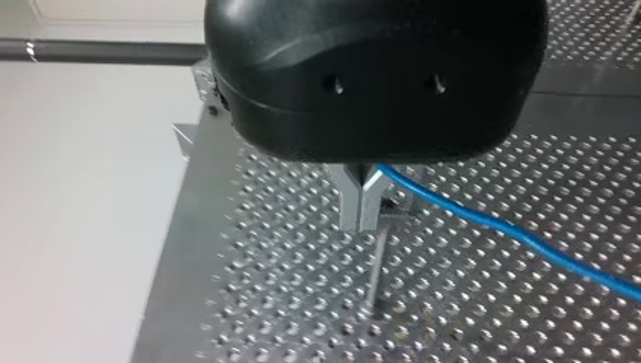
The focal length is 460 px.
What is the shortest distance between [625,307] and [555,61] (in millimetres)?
317

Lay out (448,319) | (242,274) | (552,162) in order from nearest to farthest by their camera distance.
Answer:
(448,319), (242,274), (552,162)

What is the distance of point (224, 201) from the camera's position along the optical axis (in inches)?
16.19

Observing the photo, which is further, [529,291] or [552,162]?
[552,162]

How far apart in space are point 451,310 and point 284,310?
127 mm

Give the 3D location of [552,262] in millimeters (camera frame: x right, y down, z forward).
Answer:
(184, 54, 375)

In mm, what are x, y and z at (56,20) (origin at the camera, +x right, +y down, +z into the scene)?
(-1048, -683, 1792)

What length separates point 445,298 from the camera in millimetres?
354

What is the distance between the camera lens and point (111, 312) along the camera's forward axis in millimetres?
661

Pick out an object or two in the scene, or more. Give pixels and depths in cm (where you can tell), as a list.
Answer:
- thin post [378,265]: 30.1 cm
- cable [513,233]

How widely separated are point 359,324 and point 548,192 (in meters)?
0.218

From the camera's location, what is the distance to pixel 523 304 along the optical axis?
35.2 cm

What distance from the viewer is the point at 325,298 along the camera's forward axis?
35.4 centimetres

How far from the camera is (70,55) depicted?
613mm

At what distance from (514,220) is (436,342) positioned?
5.45 inches

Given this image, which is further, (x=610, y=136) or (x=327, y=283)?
(x=610, y=136)

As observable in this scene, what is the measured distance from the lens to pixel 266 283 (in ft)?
1.186

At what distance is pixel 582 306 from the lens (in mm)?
351
